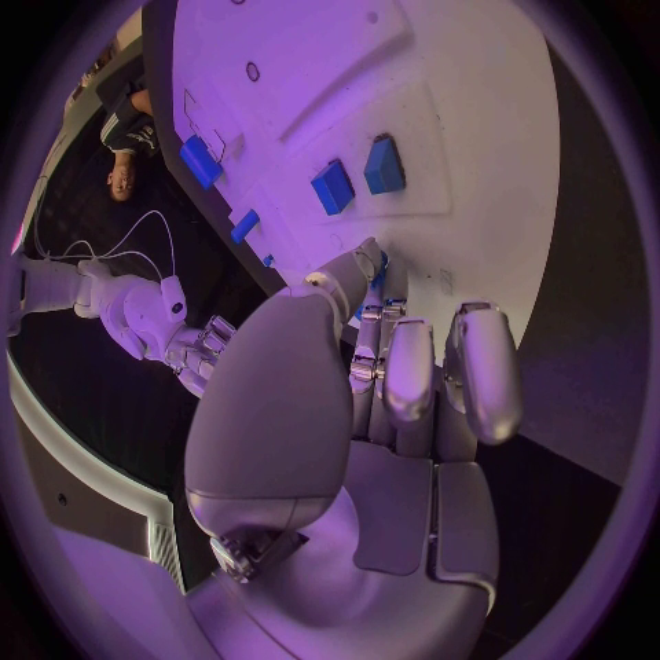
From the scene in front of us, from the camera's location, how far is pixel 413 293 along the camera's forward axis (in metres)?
0.147

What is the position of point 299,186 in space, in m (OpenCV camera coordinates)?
(-0.027, -0.091, 0.130)

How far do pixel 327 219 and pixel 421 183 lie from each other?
8.3cm

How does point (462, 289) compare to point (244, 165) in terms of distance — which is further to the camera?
point (244, 165)

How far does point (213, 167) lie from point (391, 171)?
0.242 metres

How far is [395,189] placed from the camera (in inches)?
3.02

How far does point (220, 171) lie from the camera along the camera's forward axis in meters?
0.192

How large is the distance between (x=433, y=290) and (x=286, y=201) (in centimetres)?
15.1

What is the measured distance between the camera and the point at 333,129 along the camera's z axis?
0.261 feet

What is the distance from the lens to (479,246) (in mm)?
80

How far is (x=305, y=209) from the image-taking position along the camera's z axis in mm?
154

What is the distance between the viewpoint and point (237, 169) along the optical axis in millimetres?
178

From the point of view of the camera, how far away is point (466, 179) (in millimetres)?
62

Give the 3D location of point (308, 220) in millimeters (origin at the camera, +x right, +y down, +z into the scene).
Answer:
(-24, -86, 170)

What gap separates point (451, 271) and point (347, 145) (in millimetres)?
88

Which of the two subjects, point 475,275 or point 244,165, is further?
point 244,165

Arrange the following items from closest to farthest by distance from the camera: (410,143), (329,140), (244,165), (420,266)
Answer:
(410,143), (329,140), (420,266), (244,165)

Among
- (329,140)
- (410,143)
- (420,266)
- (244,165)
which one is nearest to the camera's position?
(410,143)

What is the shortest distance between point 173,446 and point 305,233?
153.9 cm

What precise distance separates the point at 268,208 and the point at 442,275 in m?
0.184

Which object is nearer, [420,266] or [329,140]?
[329,140]

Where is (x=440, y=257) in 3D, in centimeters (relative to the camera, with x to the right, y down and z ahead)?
(6.8, -3.7, 10.5)

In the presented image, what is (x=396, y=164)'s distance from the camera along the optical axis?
2.85 inches
